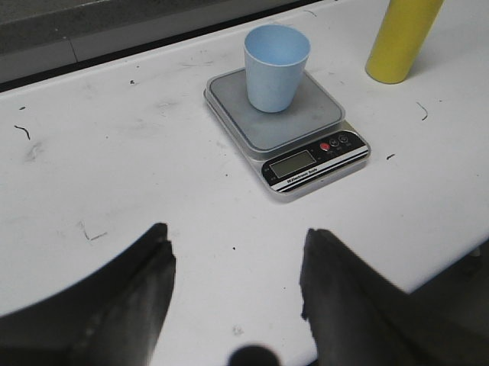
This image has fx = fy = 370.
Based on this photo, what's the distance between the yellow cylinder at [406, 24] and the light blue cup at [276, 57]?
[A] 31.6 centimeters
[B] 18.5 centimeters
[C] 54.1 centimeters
[B] 18.5 centimeters
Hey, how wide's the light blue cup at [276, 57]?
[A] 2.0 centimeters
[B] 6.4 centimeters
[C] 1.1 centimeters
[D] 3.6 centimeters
[B] 6.4 centimeters
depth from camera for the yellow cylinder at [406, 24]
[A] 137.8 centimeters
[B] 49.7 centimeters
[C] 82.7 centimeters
[B] 49.7 centimeters
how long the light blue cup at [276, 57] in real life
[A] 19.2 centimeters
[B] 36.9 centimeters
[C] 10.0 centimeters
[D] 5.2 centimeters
[C] 10.0 centimeters
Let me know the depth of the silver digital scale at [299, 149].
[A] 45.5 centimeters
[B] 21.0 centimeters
[A] 45.5 centimeters
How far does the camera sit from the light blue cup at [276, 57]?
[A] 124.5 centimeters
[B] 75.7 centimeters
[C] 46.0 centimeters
[C] 46.0 centimeters
